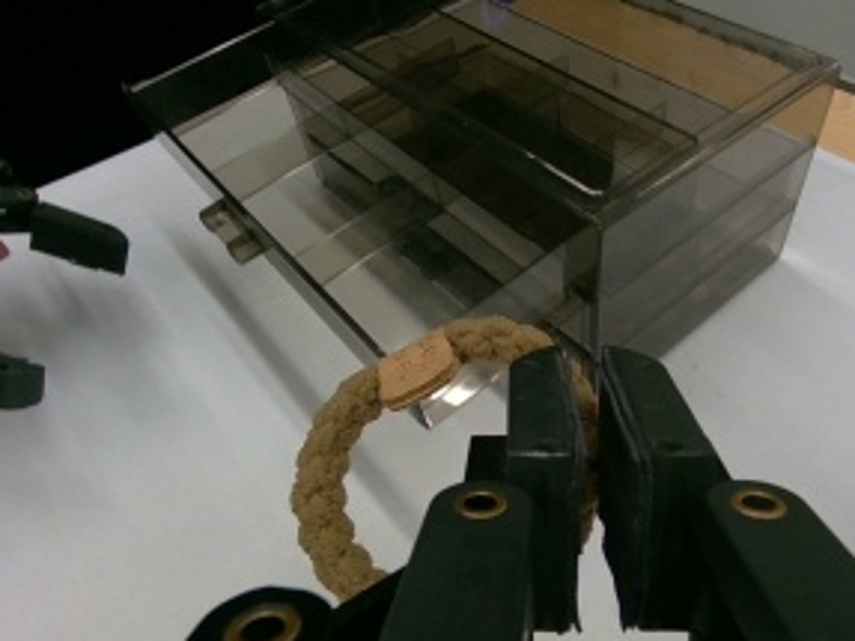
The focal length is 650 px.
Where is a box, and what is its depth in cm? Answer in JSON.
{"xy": [525, 159], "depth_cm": 21.9}
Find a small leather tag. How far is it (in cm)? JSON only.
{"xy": [418, 368], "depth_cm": 10.2}
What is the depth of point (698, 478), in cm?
7.4
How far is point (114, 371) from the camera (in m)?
0.317
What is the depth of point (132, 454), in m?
0.286
